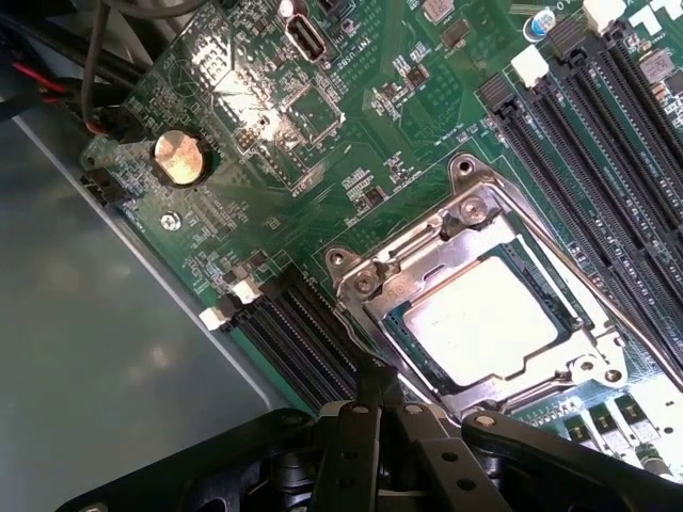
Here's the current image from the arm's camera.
depth reading for the cpu cover near <422, 257>	5.7 inches
the surface at <143, 210> depth value	6.7 inches
camera depth of the surface at <597, 207>	5.2 inches
the surface at <446, 188> vs the surface at <353, 330> nearer camera	the surface at <446, 188>
distance between the cpu cover near <422, 257> and the surface at <353, 330>	1.7 inches
the surface at <143, 210> to the surface at <193, 462> straight line	4.6 inches
